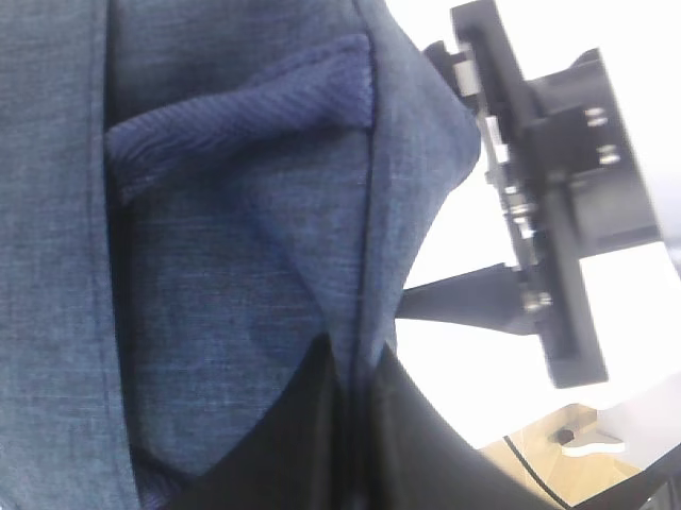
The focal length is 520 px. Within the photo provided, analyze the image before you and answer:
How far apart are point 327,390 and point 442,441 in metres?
0.022

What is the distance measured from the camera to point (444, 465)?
0.231 ft

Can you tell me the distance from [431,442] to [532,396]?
44.2 cm

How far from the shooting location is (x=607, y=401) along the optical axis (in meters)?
0.527

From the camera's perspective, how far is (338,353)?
0.104 metres

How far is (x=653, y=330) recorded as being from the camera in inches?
22.05

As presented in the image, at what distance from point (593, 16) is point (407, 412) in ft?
1.674

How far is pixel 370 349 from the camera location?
99 millimetres

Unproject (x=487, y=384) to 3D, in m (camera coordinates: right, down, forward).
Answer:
(0.124, 0.124, 0.444)

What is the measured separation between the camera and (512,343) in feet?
1.506

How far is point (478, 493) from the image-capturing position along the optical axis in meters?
0.063

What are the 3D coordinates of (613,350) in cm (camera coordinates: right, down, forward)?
(27.3, 11.3, 52.8)

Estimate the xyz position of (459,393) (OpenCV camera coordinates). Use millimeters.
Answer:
(97, 127, 428)

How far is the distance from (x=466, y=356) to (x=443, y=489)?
383 mm

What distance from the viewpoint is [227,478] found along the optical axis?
6.7cm

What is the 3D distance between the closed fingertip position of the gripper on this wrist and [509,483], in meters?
0.057

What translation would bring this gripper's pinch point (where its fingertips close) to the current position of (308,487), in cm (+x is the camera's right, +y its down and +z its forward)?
(-0.6, -0.1, -5.5)

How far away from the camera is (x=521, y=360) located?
46.3cm

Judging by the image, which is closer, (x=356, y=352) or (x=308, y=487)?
(x=308, y=487)

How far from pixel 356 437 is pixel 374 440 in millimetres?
14
